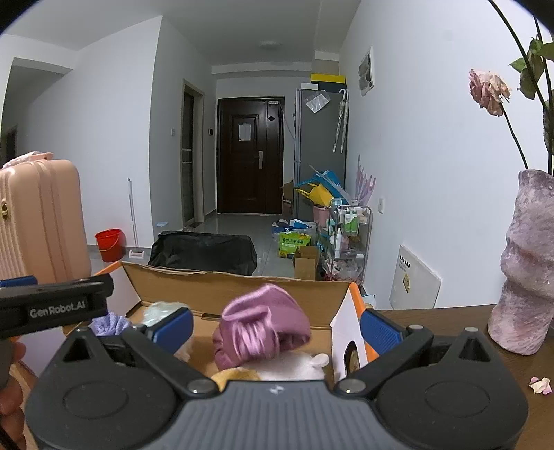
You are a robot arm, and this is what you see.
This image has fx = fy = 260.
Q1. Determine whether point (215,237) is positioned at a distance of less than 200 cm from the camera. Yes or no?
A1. yes

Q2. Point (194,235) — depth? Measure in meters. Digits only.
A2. 1.102

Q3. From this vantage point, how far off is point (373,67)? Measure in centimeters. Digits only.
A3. 142.3

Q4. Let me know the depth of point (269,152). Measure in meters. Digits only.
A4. 4.224

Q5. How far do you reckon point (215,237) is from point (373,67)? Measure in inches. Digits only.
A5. 63.7

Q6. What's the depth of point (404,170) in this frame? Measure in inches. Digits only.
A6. 45.7

